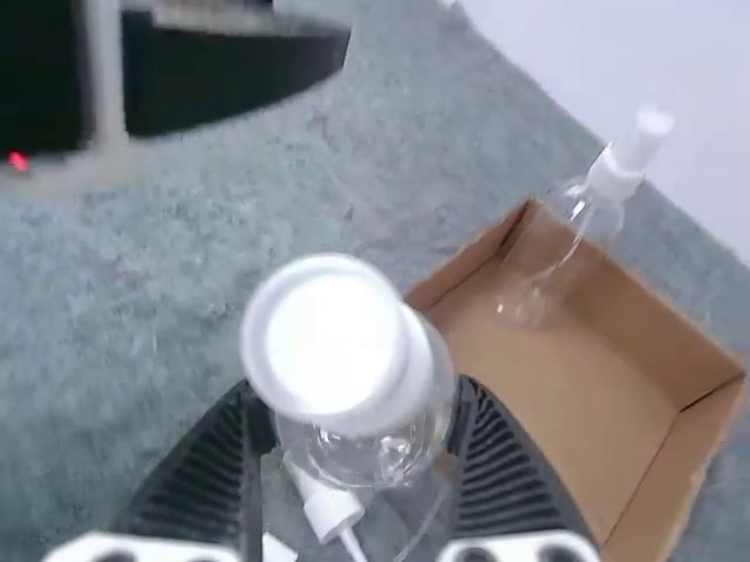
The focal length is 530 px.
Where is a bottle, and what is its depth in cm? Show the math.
Position in the image: (543, 269)
Opposite edges: (555, 190), (612, 239)
Size in pixels = sqrt((612 - 555)^2 + (239 - 190)^2) = 75 px
Physical size: about 3.9 cm
Depth = focal length * physical size / size in pixels = 530 * 3.9 / 75 = 27.6 cm
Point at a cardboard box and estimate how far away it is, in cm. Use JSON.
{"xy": [621, 391], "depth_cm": 32.6}
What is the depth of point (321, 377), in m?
0.066
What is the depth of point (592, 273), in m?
0.324
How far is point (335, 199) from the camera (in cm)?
35.8
